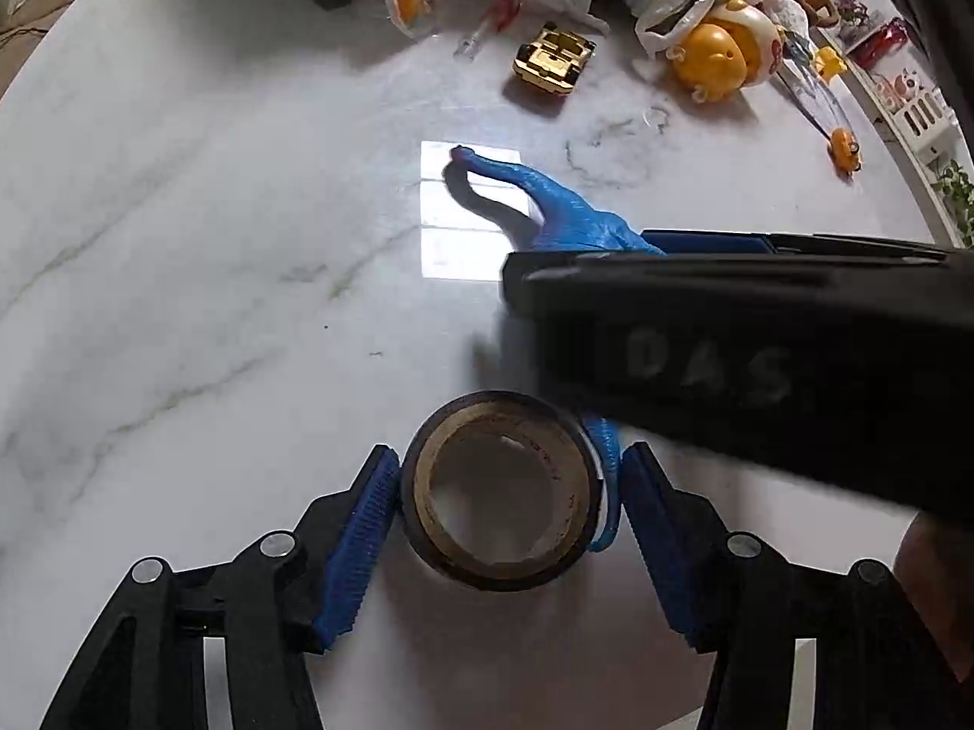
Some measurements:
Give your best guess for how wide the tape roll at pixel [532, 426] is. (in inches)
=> 1.8in, roughly.
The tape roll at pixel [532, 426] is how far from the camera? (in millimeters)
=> It's roughly 113mm from the lens.
